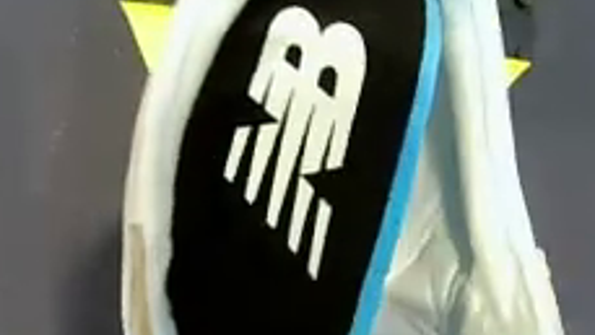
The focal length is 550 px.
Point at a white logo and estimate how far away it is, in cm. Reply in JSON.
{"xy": [310, 76], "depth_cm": 10.2}
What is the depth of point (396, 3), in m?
0.10
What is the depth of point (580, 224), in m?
0.22
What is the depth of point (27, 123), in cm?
19.1
